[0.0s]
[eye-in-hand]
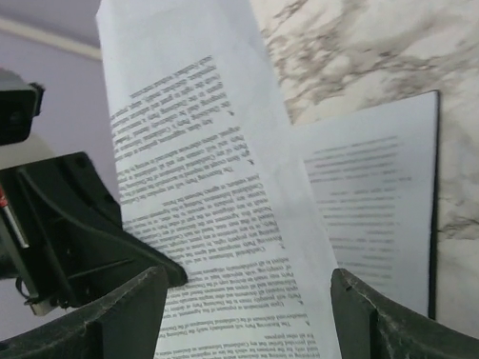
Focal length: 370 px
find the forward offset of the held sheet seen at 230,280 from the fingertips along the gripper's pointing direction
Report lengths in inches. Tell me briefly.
1.5 inches along the approach axis.
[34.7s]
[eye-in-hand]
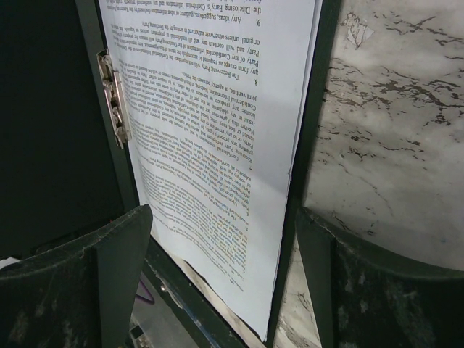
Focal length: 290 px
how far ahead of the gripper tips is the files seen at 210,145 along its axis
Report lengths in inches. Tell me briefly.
The files seen at 210,145: 2.2 inches.
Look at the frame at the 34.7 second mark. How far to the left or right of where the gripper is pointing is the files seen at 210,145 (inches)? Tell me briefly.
Should be 0.4 inches to the left.
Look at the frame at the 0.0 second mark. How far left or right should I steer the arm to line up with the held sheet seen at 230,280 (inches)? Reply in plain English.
0.5 inches to the left to line up with the held sheet seen at 230,280.
